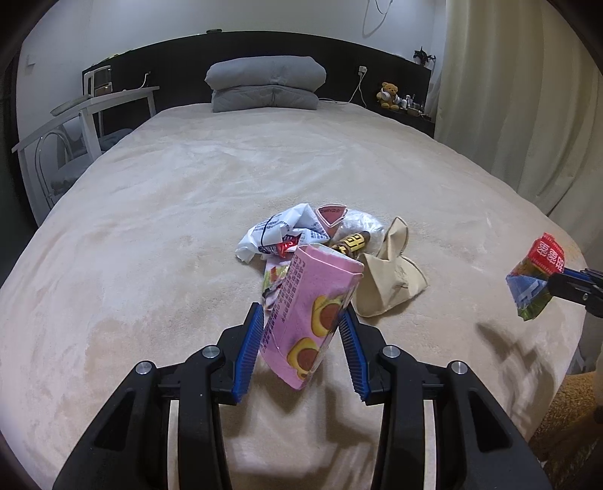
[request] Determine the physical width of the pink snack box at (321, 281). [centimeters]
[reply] 2.8 cm.
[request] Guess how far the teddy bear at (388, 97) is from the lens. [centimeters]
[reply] 155.1 cm.
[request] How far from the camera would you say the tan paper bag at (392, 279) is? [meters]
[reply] 0.159 m.
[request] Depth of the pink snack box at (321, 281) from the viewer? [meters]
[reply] 0.089 m.
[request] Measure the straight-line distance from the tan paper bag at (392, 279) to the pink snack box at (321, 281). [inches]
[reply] 3.6 in.
